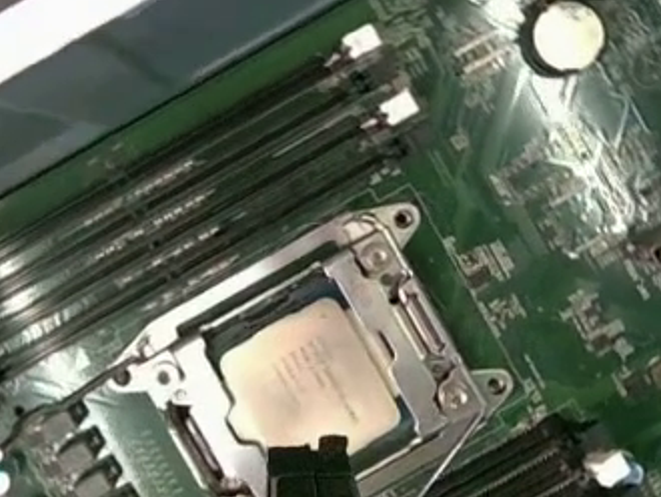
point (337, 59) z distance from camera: 8.6 inches
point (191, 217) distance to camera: 9.0 inches
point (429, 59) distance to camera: 9.0 inches
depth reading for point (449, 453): 9.5 inches
